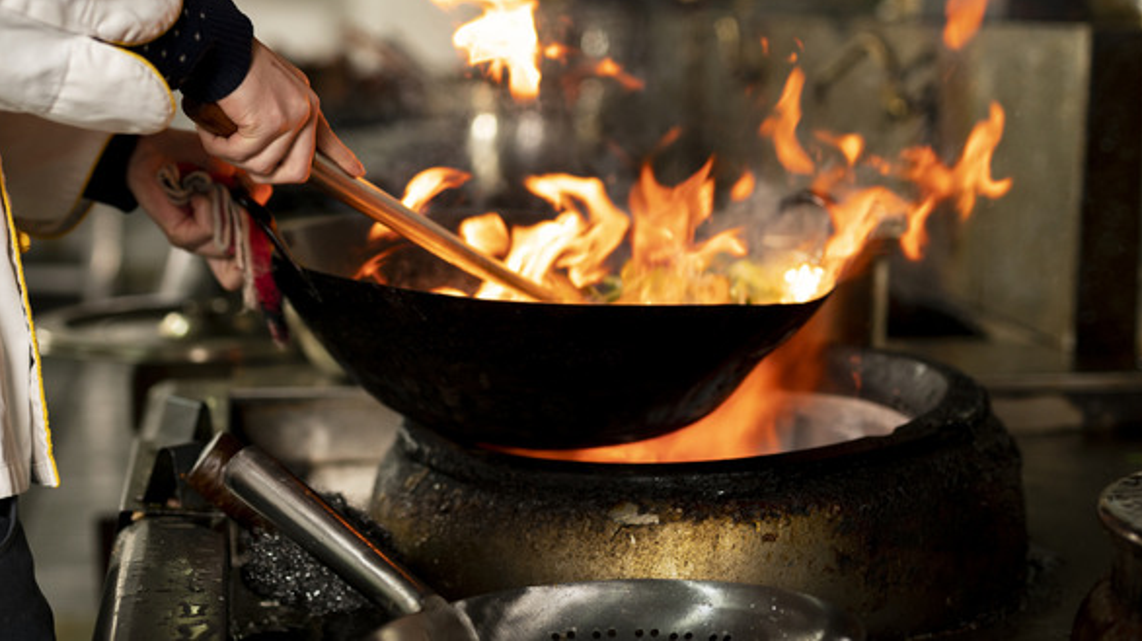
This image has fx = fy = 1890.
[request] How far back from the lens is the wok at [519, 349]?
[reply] 113.4 centimeters.
